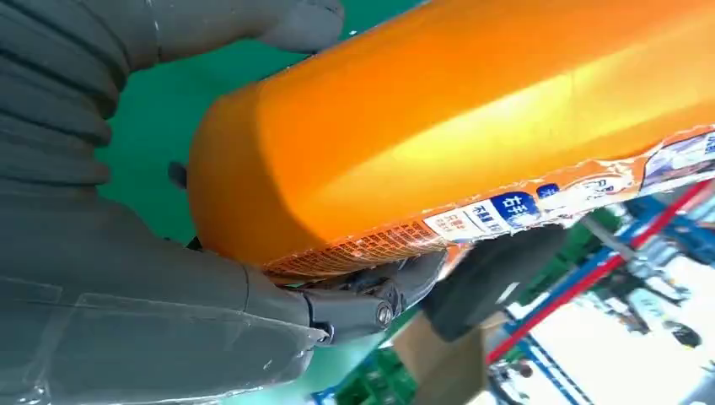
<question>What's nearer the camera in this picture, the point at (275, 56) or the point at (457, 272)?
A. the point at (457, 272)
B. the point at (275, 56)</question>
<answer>B.</answer>
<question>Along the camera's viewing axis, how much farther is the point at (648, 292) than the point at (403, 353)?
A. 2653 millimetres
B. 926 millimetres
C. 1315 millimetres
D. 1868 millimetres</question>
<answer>A.</answer>
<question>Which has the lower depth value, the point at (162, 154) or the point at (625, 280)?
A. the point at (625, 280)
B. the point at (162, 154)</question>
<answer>B.</answer>
